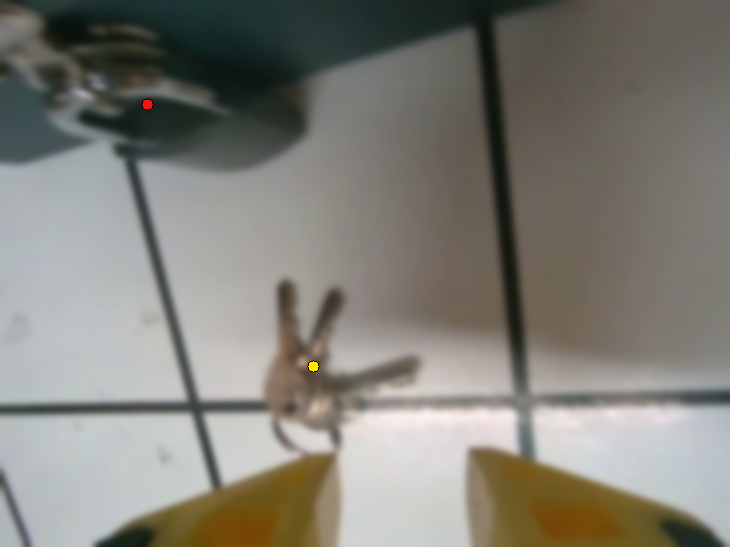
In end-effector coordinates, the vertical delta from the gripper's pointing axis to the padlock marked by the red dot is 6.5 cm up.
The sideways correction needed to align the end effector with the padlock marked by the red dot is 4.8 cm to the left.
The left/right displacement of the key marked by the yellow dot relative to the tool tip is 2.4 cm to the left.
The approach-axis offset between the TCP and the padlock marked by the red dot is 2.9 cm.
